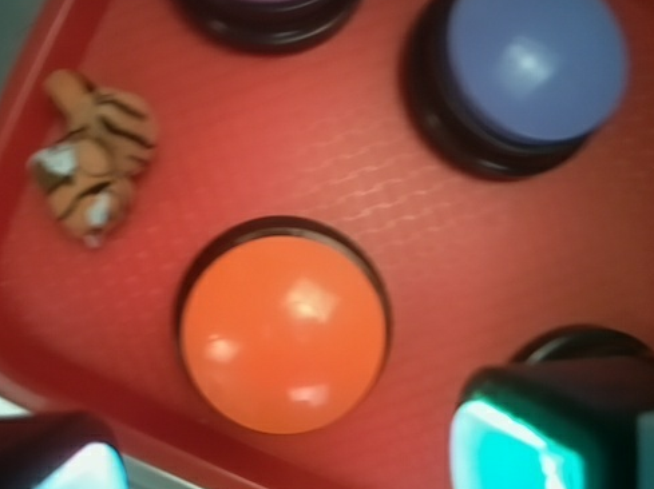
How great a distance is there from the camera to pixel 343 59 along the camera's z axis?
18.9 cm

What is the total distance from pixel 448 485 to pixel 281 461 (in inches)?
2.92

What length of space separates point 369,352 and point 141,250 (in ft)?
0.33

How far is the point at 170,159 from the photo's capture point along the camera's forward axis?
17.9 centimetres

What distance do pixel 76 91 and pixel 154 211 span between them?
52 mm

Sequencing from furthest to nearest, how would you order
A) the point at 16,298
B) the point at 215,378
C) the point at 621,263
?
the point at 621,263 > the point at 16,298 > the point at 215,378

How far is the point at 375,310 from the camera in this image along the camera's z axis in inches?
6.02

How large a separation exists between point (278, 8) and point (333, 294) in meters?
0.11

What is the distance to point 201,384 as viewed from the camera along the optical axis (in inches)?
5.73

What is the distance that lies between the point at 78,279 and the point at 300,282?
0.10m

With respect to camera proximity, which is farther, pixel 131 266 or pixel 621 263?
pixel 621 263

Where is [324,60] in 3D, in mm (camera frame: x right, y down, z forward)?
(-1, -76, 188)

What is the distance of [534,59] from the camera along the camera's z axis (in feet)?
0.53

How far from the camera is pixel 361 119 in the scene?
0.19 meters

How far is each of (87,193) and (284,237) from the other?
69 millimetres

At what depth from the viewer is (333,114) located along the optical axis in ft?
0.61

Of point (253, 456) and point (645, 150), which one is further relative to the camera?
point (645, 150)

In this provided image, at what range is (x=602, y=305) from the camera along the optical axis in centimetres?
19.6

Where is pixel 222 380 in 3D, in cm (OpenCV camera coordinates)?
(-3.5, 4.6, 14.6)

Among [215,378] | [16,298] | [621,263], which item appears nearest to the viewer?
[215,378]

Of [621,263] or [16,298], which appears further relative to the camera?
[621,263]

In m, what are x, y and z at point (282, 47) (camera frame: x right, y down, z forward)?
(-0.018, -0.079, 0.181)

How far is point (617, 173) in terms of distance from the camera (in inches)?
7.88
